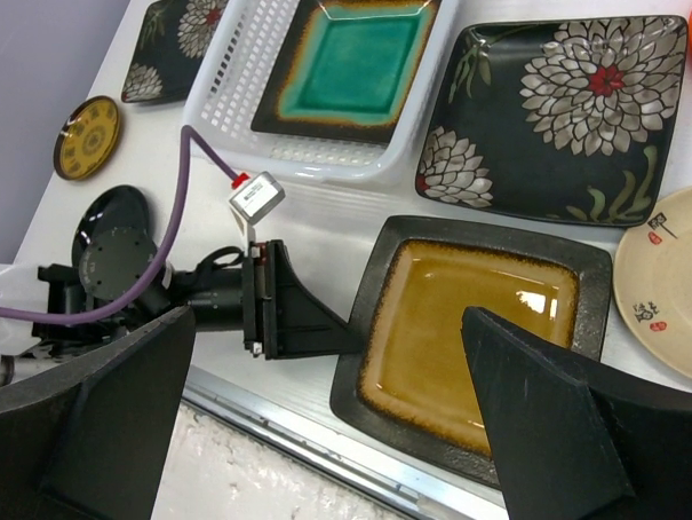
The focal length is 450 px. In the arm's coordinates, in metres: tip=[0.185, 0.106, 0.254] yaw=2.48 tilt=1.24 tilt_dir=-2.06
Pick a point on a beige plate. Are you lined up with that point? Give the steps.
Beige plate: pixel (659, 278)
Where the gripper would land if lowered vertically: (470, 376)
Error right in the picture ~ 0.145 m
Error up in the picture ~ 0.063 m
Picture right, in the arm's axes = (cos(yaw), sin(yaw)) = (cos(2.48), sin(2.48)) = (-0.789, 0.614)
Picture up, in the arm's axes = (-sin(yaw), cos(yaw)) = (-0.614, -0.789)
Move = error right * picture right + error up * picture up = 0.145 * (-0.789, 0.614) + 0.063 * (-0.614, -0.789) = (-0.153, 0.039) m
Target = tip + move = (0.185, 0.106) + (-0.153, 0.039) = (0.032, 0.145) m
Distance to move = sqrt((-0.153)**2 + 0.039**2) = 0.158 m
Lined up (within 0.02 m)? 0.158 >= 0.02, so no
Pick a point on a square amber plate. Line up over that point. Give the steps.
Square amber plate: pixel (431, 337)
Where the gripper would land if lowered vertically: (470, 376)
Error right in the picture ~ -0.029 m
Error up in the picture ~ 0.034 m
Picture right, in the arm's axes = (cos(yaw), sin(yaw)) = (cos(2.48), sin(2.48)) = (-0.789, 0.614)
Picture up, in the arm's axes = (-sin(yaw), cos(yaw)) = (-0.614, -0.789)
Move = error right * picture right + error up * picture up = -0.029 * (-0.789, 0.614) + 0.034 * (-0.614, -0.789) = (0.002, -0.045) m
Target = tip + move = (0.185, 0.106) + (0.002, -0.045) = (0.187, 0.061) m
Distance to move = sqrt(0.002**2 + (-0.045)**2) = 0.045 m
Lined up to begin with (within 0.02 m)? 0.045 >= 0.02, so no
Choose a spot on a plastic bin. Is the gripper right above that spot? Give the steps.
Plastic bin: pixel (235, 85)
Where the gripper would land if lowered vertically: (470, 376)
Error right in the picture ~ -0.216 m
Error up in the picture ~ 0.326 m
Picture right, in the arm's axes = (cos(yaw), sin(yaw)) = (cos(2.48), sin(2.48)) = (-0.789, 0.614)
Picture up, in the arm's axes = (-sin(yaw), cos(yaw)) = (-0.614, -0.789)
Move = error right * picture right + error up * picture up = -0.216 * (-0.789, 0.614) + 0.326 * (-0.614, -0.789) = (-0.030, -0.390) m
Target = tip + move = (0.185, 0.106) + (-0.030, -0.390) = (0.155, -0.284) m
Distance to move = sqrt((-0.030)**2 + (-0.390)**2) = 0.391 m
Lined up (within 0.02 m)? 0.391 >= 0.02, so no
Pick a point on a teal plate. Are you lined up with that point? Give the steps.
Teal plate: pixel (355, 55)
Where the gripper would land if lowered vertically: (470, 376)
Error right in the picture ~ -0.085 m
Error up in the picture ~ 0.353 m
Picture right, in the arm's axes = (cos(yaw), sin(yaw)) = (cos(2.48), sin(2.48)) = (-0.789, 0.614)
Picture up, in the arm's axes = (-sin(yaw), cos(yaw)) = (-0.614, -0.789)
Move = error right * picture right + error up * picture up = -0.085 * (-0.789, 0.614) + 0.353 * (-0.614, -0.789) = (-0.150, -0.331) m
Target = tip + move = (0.185, 0.106) + (-0.150, -0.331) = (0.035, -0.225) m
Distance to move = sqrt((-0.150)**2 + (-0.331)**2) = 0.363 m
Lined up (within 0.02 m)? 0.363 >= 0.02, so no
